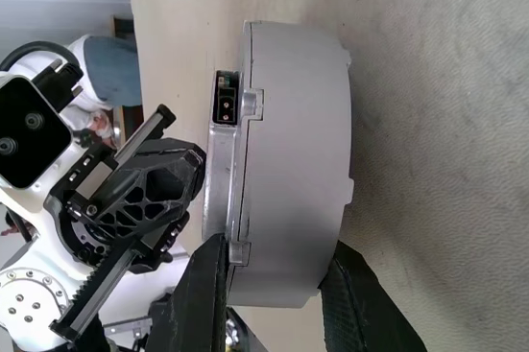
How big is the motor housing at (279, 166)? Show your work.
Physical size ≈ 7.2 cm
Edge pixels: (270, 307), (289, 24)
Size in the image = √((289 − 270)² + (307 − 24)²) = 284 px
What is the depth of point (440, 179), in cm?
9.2
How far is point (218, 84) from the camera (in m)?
0.10
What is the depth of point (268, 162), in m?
0.08
